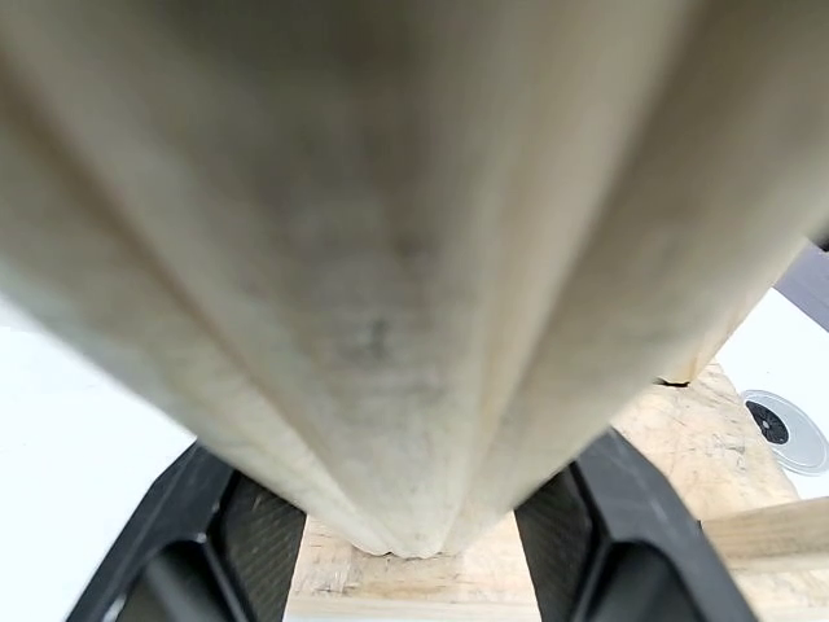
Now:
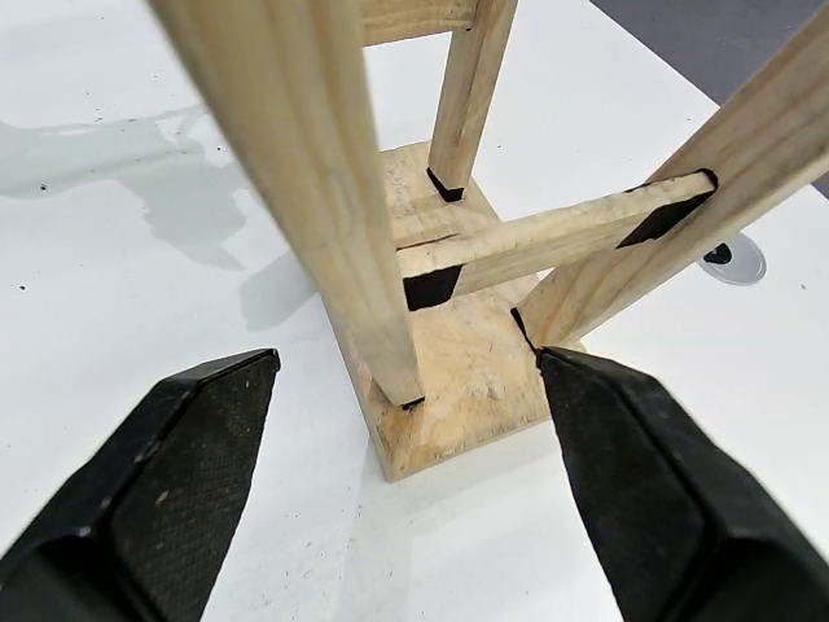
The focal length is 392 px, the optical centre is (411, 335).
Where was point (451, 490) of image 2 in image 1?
out of view
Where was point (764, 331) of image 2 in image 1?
out of view
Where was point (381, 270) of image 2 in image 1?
moved
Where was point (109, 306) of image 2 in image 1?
out of view
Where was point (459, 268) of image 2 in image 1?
moved
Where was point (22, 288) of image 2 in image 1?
out of view
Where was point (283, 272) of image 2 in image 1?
hidden
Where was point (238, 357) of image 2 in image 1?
on the gripper
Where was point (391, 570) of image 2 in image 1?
out of view
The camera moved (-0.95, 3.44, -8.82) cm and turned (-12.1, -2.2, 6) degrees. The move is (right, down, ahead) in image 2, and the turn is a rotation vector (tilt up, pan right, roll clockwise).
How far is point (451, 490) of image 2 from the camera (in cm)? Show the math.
In image 1: out of view, so can't triangulate
Estimated depth ≈ 21.4 cm
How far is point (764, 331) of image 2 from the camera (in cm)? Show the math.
In image 1: out of view, so can't triangulate
Estimated depth ≈ 28.2 cm
